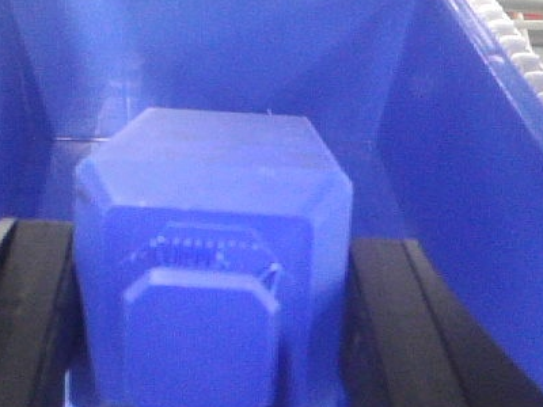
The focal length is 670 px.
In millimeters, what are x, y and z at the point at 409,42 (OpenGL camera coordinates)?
(106, 125, -525)

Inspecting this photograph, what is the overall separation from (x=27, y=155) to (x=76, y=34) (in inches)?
4.35

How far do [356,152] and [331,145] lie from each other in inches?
0.88

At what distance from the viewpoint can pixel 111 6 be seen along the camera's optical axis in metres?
0.49

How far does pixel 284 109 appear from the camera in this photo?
0.57 m

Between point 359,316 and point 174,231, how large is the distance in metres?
0.03

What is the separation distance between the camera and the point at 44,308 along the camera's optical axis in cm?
9.0

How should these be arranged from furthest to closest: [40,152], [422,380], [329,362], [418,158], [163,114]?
[40,152] → [418,158] → [163,114] → [329,362] → [422,380]

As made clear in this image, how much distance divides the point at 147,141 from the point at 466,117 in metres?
0.36

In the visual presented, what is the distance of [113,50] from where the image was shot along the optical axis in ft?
1.69

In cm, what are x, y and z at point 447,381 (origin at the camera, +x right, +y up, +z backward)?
(2.0, -2.0, -8.3)

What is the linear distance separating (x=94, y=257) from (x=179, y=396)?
0.083 feet

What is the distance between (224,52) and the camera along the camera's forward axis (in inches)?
20.80

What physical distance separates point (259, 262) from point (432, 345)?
0.02m

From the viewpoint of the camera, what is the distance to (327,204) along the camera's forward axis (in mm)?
95

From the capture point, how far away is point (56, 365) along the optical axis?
88 millimetres

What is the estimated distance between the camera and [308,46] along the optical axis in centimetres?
53.4

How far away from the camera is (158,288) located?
0.09 m

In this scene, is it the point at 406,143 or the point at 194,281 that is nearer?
the point at 194,281

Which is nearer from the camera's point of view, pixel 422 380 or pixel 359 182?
pixel 422 380

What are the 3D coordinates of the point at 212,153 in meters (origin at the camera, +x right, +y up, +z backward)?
(-0.009, 0.008, -0.107)

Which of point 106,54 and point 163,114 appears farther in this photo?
point 106,54

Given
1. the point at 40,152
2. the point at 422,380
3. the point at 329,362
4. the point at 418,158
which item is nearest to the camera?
the point at 422,380
